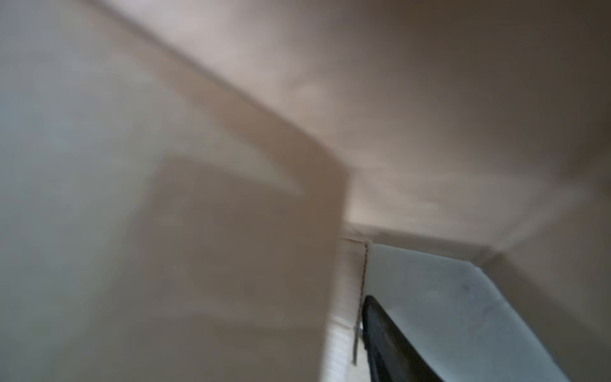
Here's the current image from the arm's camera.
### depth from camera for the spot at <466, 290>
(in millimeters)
109 millimeters

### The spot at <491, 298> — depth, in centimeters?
10.4 centimeters

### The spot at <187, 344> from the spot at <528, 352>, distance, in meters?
0.169 meters

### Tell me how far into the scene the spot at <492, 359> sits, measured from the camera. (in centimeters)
9.9 centimeters

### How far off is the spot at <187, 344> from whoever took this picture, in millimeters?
124 millimeters

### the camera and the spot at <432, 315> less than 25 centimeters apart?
yes

